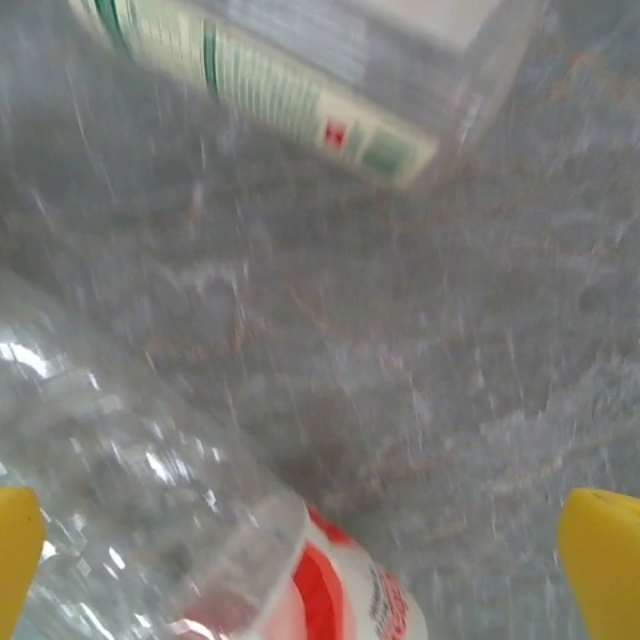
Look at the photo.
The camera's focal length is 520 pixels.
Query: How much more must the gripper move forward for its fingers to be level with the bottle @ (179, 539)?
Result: 57 millimeters
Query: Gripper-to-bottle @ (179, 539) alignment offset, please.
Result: Left 41 millimeters, down 73 millimeters
